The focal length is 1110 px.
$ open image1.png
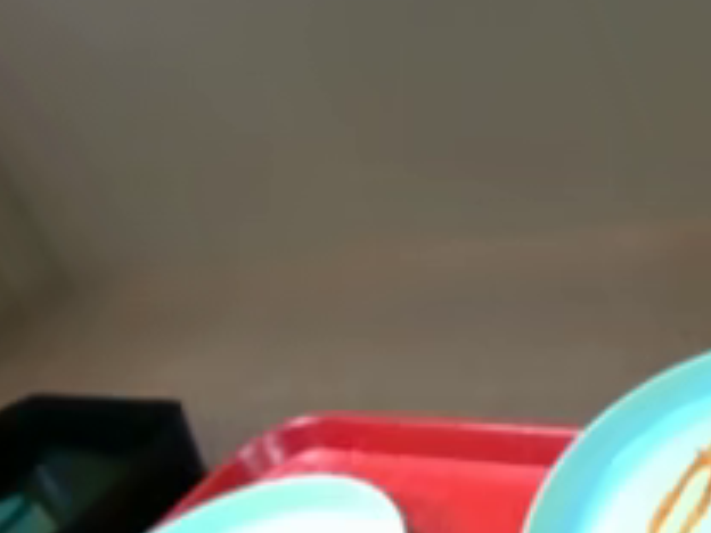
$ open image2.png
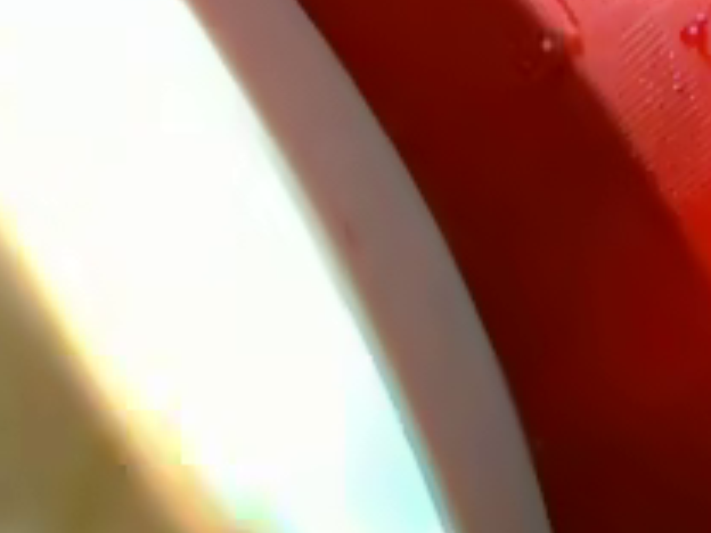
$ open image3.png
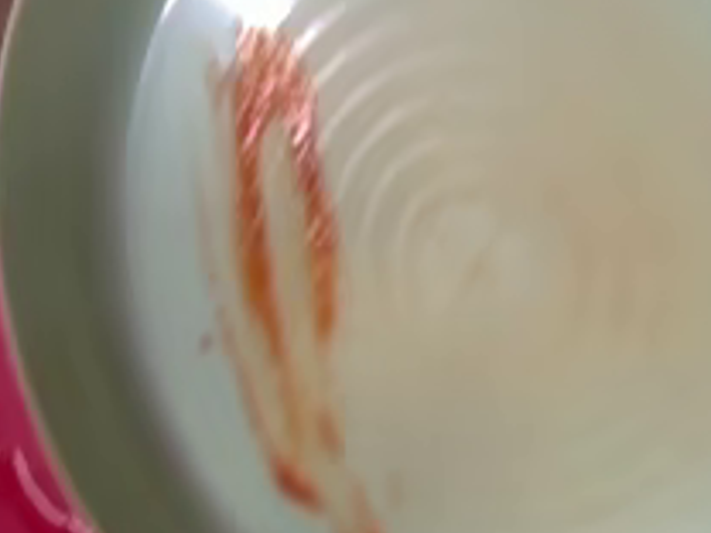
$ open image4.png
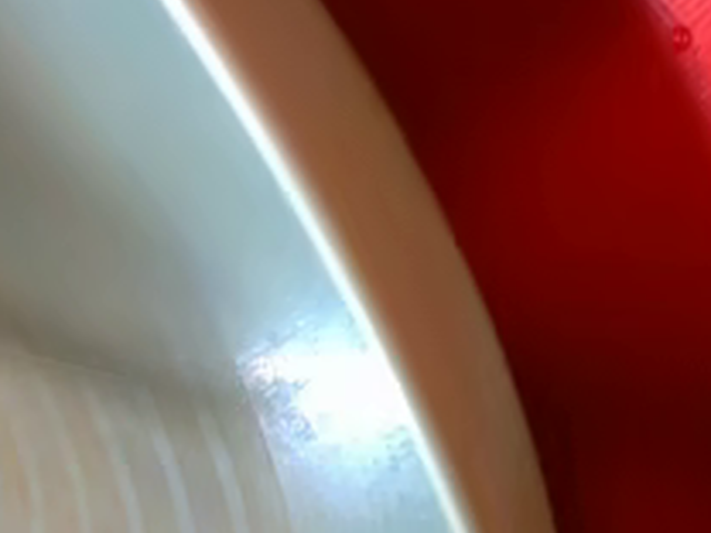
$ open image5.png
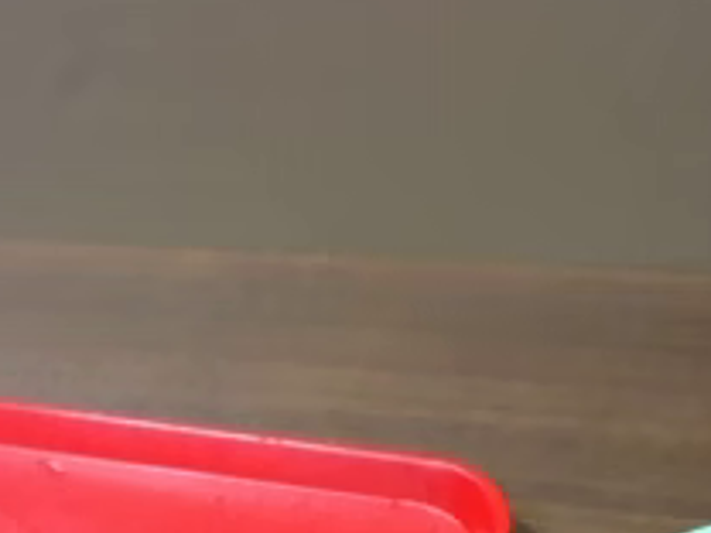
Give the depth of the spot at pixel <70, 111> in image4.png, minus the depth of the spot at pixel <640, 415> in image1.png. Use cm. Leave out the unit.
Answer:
-36.1
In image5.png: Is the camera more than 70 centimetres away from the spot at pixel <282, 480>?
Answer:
no
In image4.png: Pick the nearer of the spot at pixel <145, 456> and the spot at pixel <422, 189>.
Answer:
spot at pixel <422, 189>
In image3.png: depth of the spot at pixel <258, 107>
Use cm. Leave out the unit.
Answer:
21.7
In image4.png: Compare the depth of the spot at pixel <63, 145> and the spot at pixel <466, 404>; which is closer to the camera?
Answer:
spot at pixel <466, 404>
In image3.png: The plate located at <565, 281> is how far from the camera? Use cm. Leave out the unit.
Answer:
19.1
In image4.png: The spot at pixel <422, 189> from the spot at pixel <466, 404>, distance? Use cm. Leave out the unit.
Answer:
1.6
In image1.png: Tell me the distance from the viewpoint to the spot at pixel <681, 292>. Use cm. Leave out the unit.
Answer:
60.1
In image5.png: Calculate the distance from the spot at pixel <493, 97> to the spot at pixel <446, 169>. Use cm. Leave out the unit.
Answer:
5.3
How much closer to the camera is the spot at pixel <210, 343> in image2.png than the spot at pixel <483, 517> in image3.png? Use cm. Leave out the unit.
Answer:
9.1
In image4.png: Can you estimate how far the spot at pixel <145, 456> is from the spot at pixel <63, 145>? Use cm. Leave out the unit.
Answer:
3.2
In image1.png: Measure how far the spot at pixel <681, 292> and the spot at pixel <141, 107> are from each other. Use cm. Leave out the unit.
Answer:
49.4
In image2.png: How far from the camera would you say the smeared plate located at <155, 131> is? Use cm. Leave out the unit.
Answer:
10.9
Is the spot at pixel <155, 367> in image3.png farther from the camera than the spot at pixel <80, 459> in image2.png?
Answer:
yes
